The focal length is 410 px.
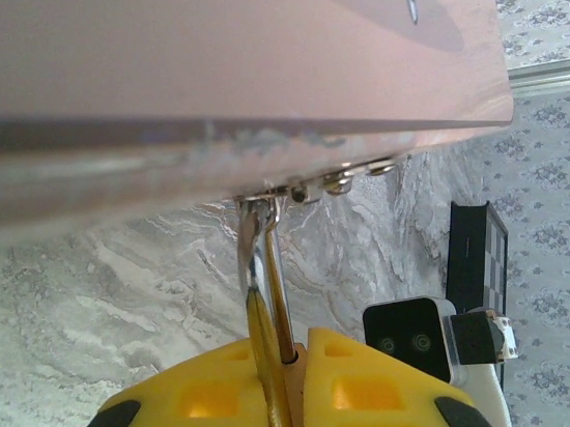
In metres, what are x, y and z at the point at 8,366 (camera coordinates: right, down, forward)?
(-0.073, 0.040, 0.105)

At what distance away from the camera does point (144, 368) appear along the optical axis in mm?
141

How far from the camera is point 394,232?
1.159ft

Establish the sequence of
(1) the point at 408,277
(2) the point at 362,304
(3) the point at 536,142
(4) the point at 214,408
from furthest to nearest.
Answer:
(3) the point at 536,142, (1) the point at 408,277, (2) the point at 362,304, (4) the point at 214,408

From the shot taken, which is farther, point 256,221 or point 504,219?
point 504,219

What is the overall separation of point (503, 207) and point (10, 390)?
0.761 m

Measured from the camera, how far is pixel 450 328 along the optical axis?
184mm

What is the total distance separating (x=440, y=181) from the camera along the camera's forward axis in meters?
0.479

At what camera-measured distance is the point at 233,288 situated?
0.180m

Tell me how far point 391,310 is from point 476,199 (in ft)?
1.773

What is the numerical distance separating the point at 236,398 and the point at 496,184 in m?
0.778

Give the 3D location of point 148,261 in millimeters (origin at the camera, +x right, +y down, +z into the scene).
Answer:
(-48, 17, 142)

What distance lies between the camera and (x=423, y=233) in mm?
423

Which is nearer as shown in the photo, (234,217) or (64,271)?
(64,271)

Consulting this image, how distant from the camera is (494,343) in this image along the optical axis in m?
0.181

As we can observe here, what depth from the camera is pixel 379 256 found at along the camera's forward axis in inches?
12.85

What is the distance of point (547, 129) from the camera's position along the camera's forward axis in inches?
28.75

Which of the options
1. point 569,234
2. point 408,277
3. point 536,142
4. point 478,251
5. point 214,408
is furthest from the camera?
point 536,142

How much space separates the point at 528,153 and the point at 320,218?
64.4cm

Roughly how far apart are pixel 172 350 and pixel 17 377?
5.5 centimetres

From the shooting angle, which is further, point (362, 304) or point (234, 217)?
point (362, 304)

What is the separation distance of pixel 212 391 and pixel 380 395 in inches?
1.13

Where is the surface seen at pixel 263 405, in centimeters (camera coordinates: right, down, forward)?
(-0.3, 2.9, 6.2)
